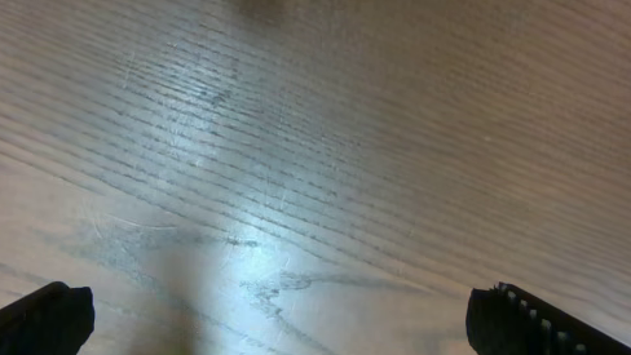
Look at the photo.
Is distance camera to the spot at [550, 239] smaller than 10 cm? No
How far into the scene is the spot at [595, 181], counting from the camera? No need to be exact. 23 cm
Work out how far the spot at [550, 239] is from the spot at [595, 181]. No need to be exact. 4 cm
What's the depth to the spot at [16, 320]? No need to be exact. 7 cm
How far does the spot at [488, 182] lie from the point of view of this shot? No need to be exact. 23 cm
